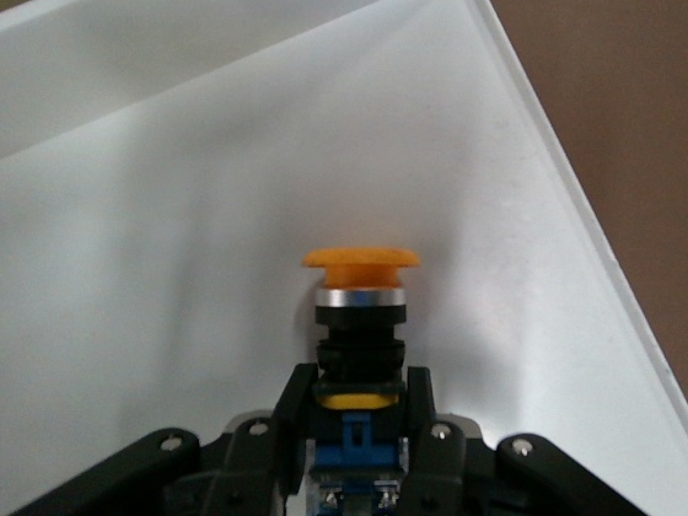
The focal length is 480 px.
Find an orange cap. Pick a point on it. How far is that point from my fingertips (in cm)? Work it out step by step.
Where the fingertips would meet: at (364, 396), depth ≈ 16.4 cm
Orange cap: at (350, 267), depth ≈ 14.4 cm
Ahead = object depth − fingertip depth = 14.4 − 16.4 = -2.0 cm
Right of the fingertips ≈ -0.3 cm
Down from the fingertips ≈ -4.6 cm
Total distance = √(ahead² + right² + down²) = √((-2.0)² + (-0.3)² + (-4.6)²) = 5.0 cm
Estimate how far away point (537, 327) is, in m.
0.17
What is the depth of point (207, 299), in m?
0.17
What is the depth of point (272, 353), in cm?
17.0
